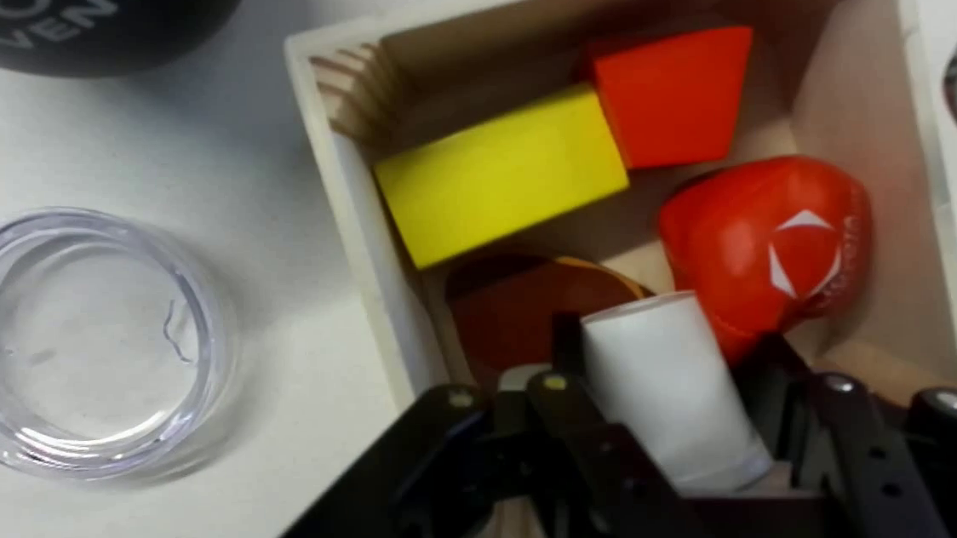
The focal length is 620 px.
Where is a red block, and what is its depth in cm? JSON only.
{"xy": [675, 99], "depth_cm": 16.0}
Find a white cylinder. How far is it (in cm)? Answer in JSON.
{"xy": [666, 384], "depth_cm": 14.5}
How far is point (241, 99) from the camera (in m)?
0.18
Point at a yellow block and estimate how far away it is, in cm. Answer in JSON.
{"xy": [505, 174], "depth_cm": 16.1}
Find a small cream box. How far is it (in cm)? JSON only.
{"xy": [879, 152], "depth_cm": 16.3}
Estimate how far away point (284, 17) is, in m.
0.18
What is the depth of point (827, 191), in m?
0.15
